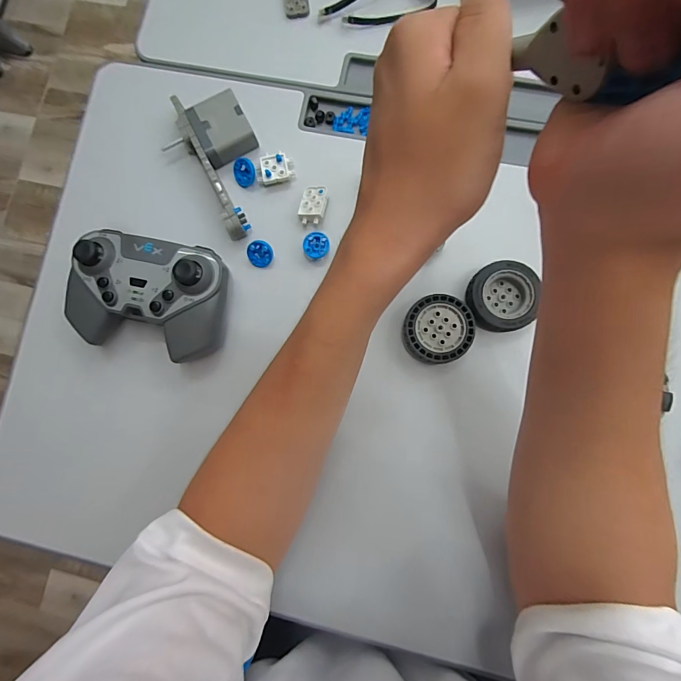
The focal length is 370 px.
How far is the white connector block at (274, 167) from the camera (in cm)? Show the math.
Endpoints: (257, 171), (294, 171)
Physical span: about 3.5 cm
Apparent span = 294 - 257 = 37 px
Distance = focal length * physical span / apparent span = 370 * 3.5 / 37 = 35.0 cm
